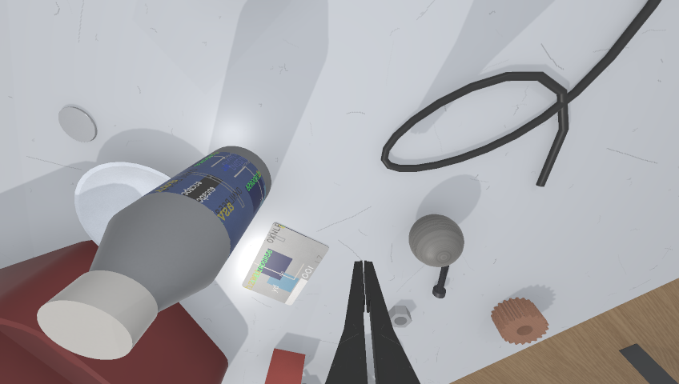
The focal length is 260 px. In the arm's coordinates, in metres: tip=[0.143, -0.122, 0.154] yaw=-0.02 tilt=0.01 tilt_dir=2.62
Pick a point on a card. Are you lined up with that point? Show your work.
Card: at (284, 264)
Where the gripper would land: (359, 208)
Gap right in the picture ~ -0.067 m
Gap up in the picture ~ -0.059 m
Picture right, in the arm's axes = (cos(yaw), sin(yaw)) = (cos(-0.02), sin(-0.02)) = (1.000, -0.020)
Picture up, in the arm's axes = (-sin(yaw), cos(yaw)) = (0.020, 1.000)
Move = gap right * picture right + gap up * picture up = -0.067 * (1.000, -0.020) + (-0.059) * (0.020, 1.000) = (-0.068, -0.058) m
New position = tip + move = (0.143, -0.122) + (-0.068, -0.058) = (0.075, -0.180) m
Distance to move = sqrt((-0.068)**2 + (-0.058)**2) = 0.089 m
Lined up (within 0.02 m)? 0.089 >= 0.02, so no
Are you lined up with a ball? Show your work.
Ball: at (436, 240)
Where the gripper would land: (359, 208)
Gap right in the picture ~ 0.053 m
Gap up in the picture ~ -0.004 m
Picture right, in the arm's axes = (cos(yaw), sin(yaw)) = (cos(-0.02), sin(-0.02)) = (1.000, -0.020)
Picture up, in the arm's axes = (-sin(yaw), cos(yaw)) = (0.020, 1.000)
Move = gap right * picture right + gap up * picture up = 0.053 * (1.000, -0.020) + (-0.004) * (0.020, 1.000) = (0.053, -0.005) m
New position = tip + move = (0.143, -0.122) + (0.053, -0.005) = (0.196, -0.127) m
Distance to move = sqrt(0.053**2 + (-0.005)**2) = 0.053 m
Lined up (within 0.02 m)? 0.053 >= 0.02, so no
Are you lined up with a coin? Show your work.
Coin: at (78, 124)
Where the gripper would land: (359, 208)
Gap right in the picture ~ -0.204 m
Gap up in the picture ~ 0.069 m
Picture right, in the arm's axes = (cos(yaw), sin(yaw)) = (cos(-0.02), sin(-0.02)) = (1.000, -0.020)
Picture up, in the arm's axes = (-sin(yaw), cos(yaw)) = (0.020, 1.000)
Move = gap right * picture right + gap up * picture up = -0.204 * (1.000, -0.020) + 0.069 * (0.020, 1.000) = (-0.203, 0.073) m
New position = tip + move = (0.143, -0.122) + (-0.203, 0.073) = (-0.060, -0.049) m
Distance to move = sqrt((-0.203)**2 + 0.073**2) = 0.216 m
Lined up (within 0.02 m)? 0.216 >= 0.02, so no
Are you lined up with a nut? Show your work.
Nut: at (399, 312)
Where the gripper would land: (359, 208)
Gap right in the picture ~ 0.042 m
Gap up in the picture ~ -0.110 m
Picture right, in the arm's axes = (cos(yaw), sin(yaw)) = (cos(-0.02), sin(-0.02)) = (1.000, -0.020)
Picture up, in the arm's axes = (-sin(yaw), cos(yaw)) = (0.020, 1.000)
Move = gap right * picture right + gap up * picture up = 0.042 * (1.000, -0.020) + (-0.110) * (0.020, 1.000) = (0.040, -0.111) m
New position = tip + move = (0.143, -0.122) + (0.040, -0.111) = (0.183, -0.233) m
Distance to move = sqrt(0.040**2 + (-0.111)**2) = 0.118 m
Lined up (within 0.02 m)? 0.118 >= 0.02, so no
